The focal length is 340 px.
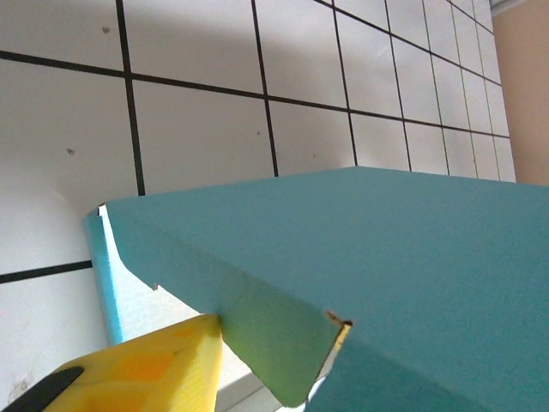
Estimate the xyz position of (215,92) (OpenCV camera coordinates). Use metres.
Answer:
(-0.038, -0.077, 0.224)

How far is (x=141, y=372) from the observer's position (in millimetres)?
65

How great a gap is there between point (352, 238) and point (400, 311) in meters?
0.039

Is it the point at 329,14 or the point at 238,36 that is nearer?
the point at 238,36

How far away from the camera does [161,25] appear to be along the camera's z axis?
204 millimetres

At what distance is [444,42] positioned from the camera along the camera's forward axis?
483 millimetres

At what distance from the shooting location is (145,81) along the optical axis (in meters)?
0.194

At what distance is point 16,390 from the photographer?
14.4 cm

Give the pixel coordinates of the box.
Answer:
(412, 258)

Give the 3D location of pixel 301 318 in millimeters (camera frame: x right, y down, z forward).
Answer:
(6, 22, 68)

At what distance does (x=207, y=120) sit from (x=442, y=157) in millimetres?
340

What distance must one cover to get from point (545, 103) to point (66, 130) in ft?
2.540

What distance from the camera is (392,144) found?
0.360 meters

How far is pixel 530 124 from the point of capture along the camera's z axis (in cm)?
63.9

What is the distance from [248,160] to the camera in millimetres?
236

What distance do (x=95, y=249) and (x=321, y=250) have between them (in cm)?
12.6

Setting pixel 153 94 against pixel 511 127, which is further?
pixel 511 127

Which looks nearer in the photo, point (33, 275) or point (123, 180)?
point (33, 275)
